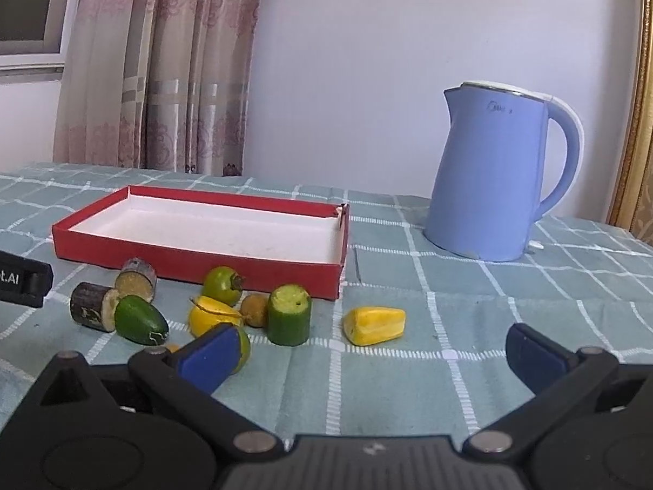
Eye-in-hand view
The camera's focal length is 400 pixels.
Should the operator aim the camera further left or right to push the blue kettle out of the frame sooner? Left
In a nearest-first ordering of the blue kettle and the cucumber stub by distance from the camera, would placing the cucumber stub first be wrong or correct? Correct
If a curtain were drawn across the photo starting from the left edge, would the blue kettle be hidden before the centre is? No
